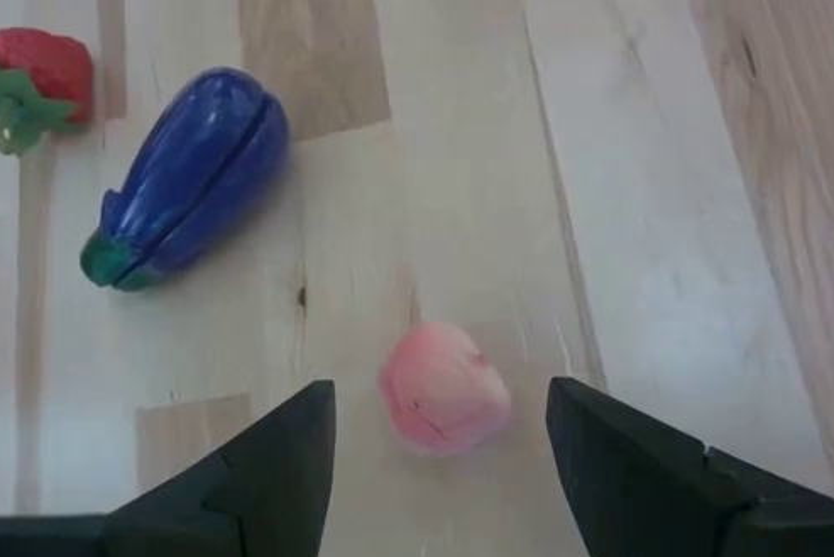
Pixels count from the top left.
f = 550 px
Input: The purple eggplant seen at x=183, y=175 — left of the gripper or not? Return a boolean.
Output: true
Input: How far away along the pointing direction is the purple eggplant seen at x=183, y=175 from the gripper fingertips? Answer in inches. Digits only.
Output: 2.1
